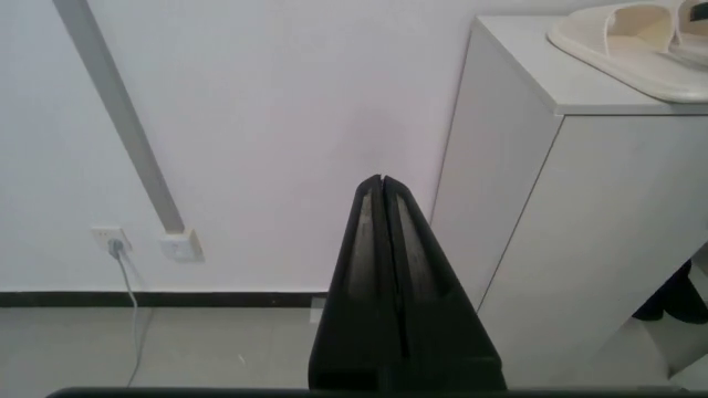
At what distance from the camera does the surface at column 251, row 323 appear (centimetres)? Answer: 97.8
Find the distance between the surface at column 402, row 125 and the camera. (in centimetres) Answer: 66.1
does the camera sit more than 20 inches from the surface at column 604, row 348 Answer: Yes
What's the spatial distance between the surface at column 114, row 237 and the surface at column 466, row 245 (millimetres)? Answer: 773
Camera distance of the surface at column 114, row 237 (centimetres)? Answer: 82.2
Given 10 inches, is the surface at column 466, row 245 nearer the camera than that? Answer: No
